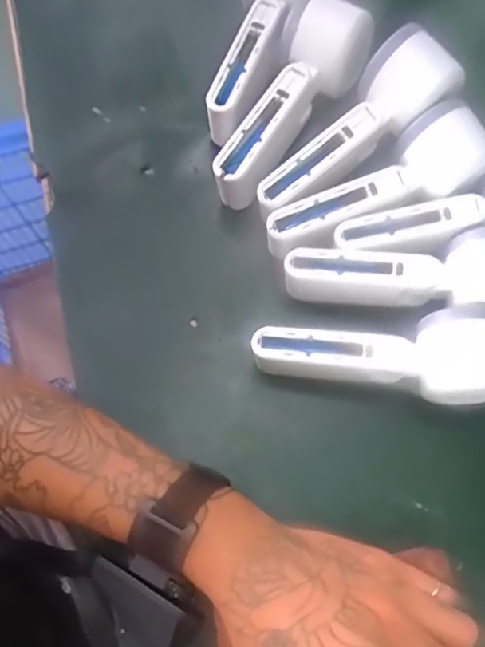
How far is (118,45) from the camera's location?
462 mm

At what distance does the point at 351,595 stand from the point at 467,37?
46.1 cm

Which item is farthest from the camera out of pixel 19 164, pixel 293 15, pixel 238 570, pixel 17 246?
pixel 17 246

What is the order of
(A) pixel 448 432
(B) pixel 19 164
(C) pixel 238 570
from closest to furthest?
(C) pixel 238 570 < (A) pixel 448 432 < (B) pixel 19 164

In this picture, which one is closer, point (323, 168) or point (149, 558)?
point (149, 558)

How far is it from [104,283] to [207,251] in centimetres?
8.1

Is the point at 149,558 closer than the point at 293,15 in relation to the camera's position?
Yes

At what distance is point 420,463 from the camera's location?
14.07 inches

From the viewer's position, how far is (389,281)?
0.367 meters

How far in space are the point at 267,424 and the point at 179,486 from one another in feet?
0.324

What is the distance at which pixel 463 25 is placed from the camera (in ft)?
1.666

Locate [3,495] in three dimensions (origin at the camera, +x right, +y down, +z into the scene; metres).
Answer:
(-0.141, 0.103, 0.315)

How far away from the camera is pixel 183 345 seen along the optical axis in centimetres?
40.2

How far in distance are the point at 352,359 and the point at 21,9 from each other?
38.1 cm

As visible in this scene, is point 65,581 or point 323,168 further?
point 65,581

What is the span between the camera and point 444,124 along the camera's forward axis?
38.2cm

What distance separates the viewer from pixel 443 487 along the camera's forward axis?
1.157ft

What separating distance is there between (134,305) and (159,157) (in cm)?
12.0

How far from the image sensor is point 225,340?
400 mm

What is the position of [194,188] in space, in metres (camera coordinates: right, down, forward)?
(-0.036, -0.099, 0.442)

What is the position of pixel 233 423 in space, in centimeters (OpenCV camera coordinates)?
(-0.6, 7.2, 38.1)

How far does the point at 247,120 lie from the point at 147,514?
27.6 cm

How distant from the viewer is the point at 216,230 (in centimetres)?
43.5
